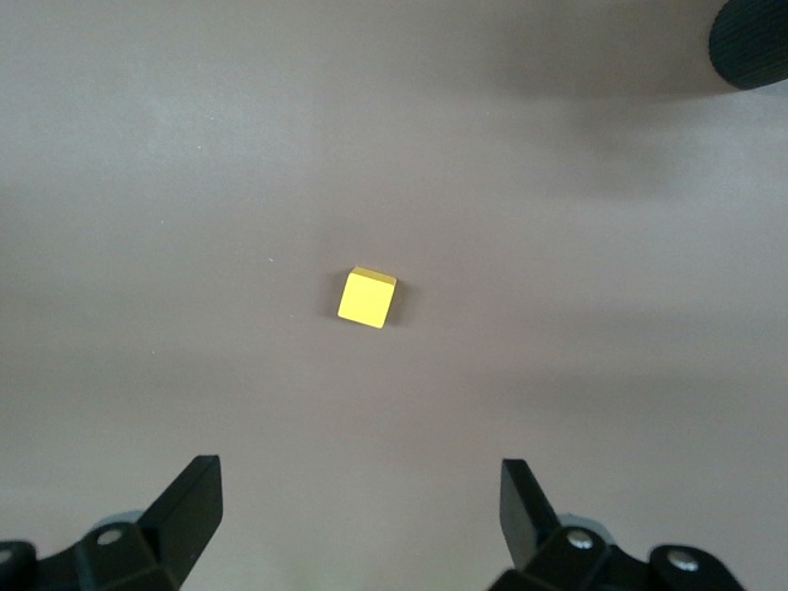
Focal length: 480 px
Input: How far would the fingers have to move in a straight line to touch the yellow block near x=367, y=294?
[A] 34.3 cm
[B] 232.3 cm
[C] 64.8 cm
[D] 122.7 cm
Output: A
